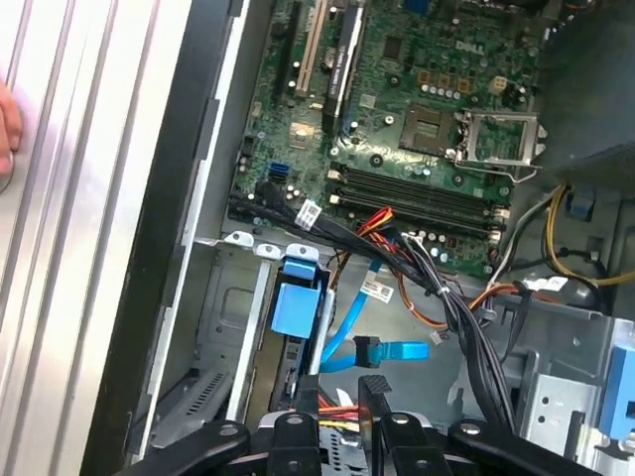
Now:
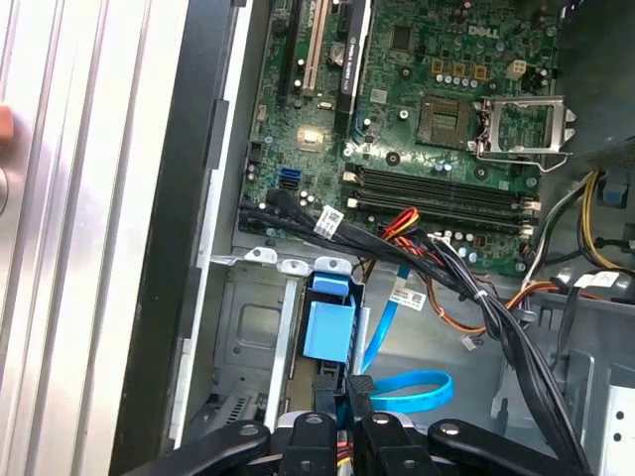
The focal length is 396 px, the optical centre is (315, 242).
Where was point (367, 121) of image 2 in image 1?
[354, 124]
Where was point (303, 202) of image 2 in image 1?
[289, 196]
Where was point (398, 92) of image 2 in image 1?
[385, 99]
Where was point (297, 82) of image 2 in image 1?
[291, 83]
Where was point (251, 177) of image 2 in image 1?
[242, 168]
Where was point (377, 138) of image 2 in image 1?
[363, 140]
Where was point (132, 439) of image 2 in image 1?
[114, 392]
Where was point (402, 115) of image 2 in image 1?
[387, 120]
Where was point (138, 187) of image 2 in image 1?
[136, 171]
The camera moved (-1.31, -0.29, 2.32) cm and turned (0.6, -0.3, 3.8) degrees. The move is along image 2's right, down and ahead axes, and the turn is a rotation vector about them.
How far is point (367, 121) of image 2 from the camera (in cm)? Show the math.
Same point in image 1: (354, 124)
Lens distortion: small
With the camera's turn undone = (354, 124) rotated by (-0.6, 0.3, -3.8) degrees = (348, 126)
Parallax in x = 348 - 367 = -19 px
Pixels from centre = 348 - 315 = 33 px
Depth = (focal length * move right - pixels from centre * move ahead) / parallax = (396 * (-1.31) - 33 * 2.32) / (-19) = (-518.76 - 76.56) / (-19) = -595.32 / (-19) = 31.3 cm
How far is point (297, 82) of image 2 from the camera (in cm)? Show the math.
Same point in image 1: (291, 83)
Lens distortion: small
With the camera's turn undone = (291, 83) rotated by (-0.6, 0.3, -3.8) degrees = (283, 90)
Parallax in x = 283 - 297 = -14 px
Pixels from centre = 283 - 315 = -32 px
Depth = (focal length * move right - pixels from centre * move ahead) / parallax = (396 * (-1.31) - (-32) * 2.32) / (-14) = (-518.76 - (-74.24)) / (-14) = -444.52 / (-14) = 31.8 cm
